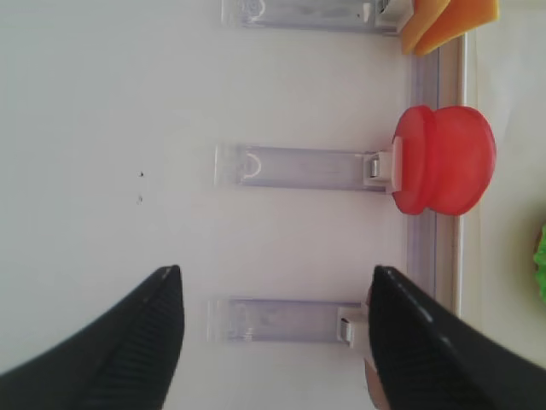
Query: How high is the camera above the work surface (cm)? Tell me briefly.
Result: It's 35.4 centimetres up.
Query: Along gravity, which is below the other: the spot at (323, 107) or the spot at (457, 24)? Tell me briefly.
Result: The spot at (323, 107) is lower.
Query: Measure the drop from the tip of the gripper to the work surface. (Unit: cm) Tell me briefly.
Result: The drop is 23.2 centimetres.
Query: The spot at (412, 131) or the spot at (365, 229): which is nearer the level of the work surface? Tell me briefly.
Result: The spot at (365, 229) is lower.
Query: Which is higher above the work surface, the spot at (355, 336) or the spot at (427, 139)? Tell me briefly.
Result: It's the spot at (427, 139).
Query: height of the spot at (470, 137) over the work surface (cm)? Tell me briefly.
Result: Its height is 7.4 centimetres.
